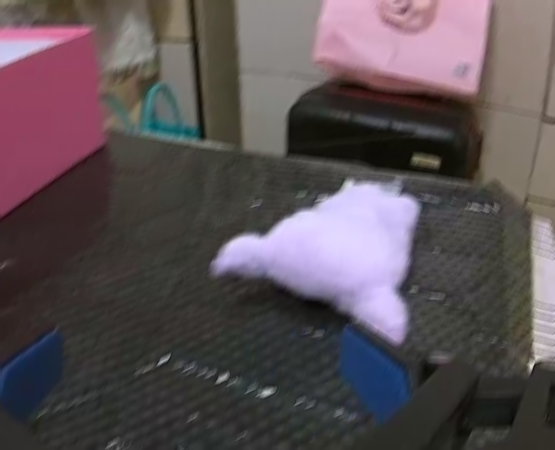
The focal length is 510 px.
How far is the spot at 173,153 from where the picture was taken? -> ~44.2 centimetres
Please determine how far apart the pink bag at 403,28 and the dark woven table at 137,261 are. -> ~73.6 centimetres
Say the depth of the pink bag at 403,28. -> ~86.2 centimetres
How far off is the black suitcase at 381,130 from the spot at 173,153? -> ~52.8 centimetres
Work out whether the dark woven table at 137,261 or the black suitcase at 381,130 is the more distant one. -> the black suitcase
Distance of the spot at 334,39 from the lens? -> ~91.3 centimetres
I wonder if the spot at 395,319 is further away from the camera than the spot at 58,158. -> no
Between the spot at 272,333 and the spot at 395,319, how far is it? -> ~6.3 centimetres
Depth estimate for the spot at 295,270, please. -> ~26.3 centimetres
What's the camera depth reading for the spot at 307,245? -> ~26.2 centimetres
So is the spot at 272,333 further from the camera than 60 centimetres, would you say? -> no
